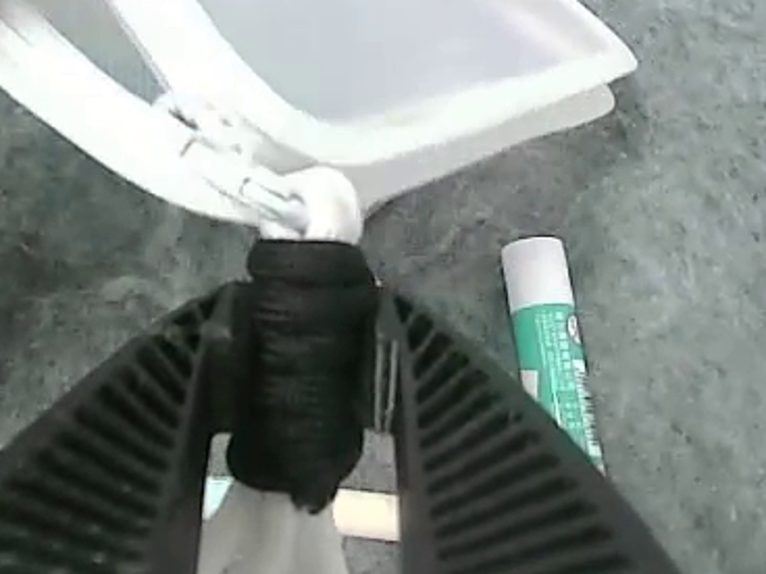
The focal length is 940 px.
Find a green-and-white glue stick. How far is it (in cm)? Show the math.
Position in the image: (558, 350)
Endpoints: (519, 363), (583, 352)
Span in the image = sqrt((583 - 519)^2 + (363 - 352)^2) = 65 px
Actual span: about 1.9 cm
Depth = focal length * actual span / span in the image = 940 * 1.9 / 65 = 27.5 cm
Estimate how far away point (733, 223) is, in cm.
32.8
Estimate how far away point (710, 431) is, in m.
0.295
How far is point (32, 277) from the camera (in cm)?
27.8
